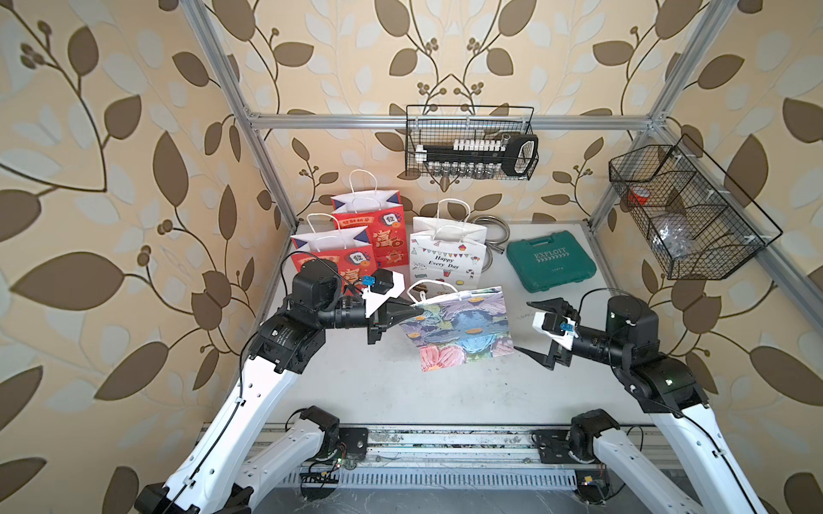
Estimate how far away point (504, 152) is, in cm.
84.5
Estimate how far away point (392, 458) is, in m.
0.741
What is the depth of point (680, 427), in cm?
43.3
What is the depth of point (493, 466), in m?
0.732
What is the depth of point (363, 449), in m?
0.747
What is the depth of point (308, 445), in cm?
60.2
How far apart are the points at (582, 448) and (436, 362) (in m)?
0.351
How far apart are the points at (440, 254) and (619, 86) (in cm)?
67.2
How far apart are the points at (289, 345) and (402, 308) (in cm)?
18.8
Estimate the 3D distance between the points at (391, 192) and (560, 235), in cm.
62.2
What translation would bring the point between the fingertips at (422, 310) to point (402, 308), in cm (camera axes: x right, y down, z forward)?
-3.4, -0.9, -3.1
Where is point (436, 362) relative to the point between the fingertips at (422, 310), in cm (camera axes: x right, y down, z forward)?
3.1, 13.7, 11.6
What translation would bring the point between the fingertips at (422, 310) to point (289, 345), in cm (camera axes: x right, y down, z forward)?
-18.9, 2.6, -13.3
